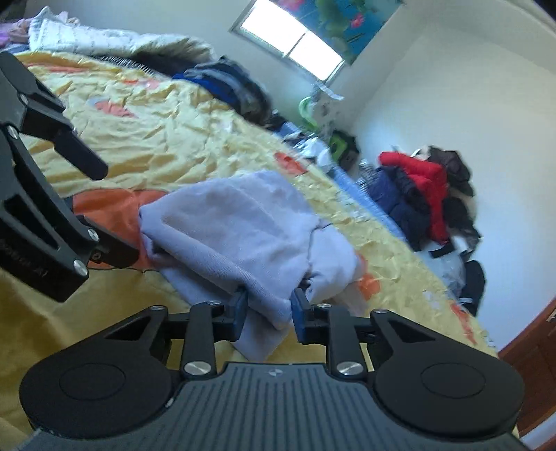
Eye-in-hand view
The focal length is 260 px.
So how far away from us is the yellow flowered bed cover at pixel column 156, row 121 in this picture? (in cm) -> 35.2 cm
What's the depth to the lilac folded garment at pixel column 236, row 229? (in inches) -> 8.8 in
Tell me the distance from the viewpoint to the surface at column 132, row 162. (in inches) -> 9.3 in
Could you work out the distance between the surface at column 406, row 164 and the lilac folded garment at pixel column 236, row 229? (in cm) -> 154.8 cm
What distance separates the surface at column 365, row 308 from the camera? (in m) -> 0.277 m
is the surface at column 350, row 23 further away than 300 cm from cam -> no
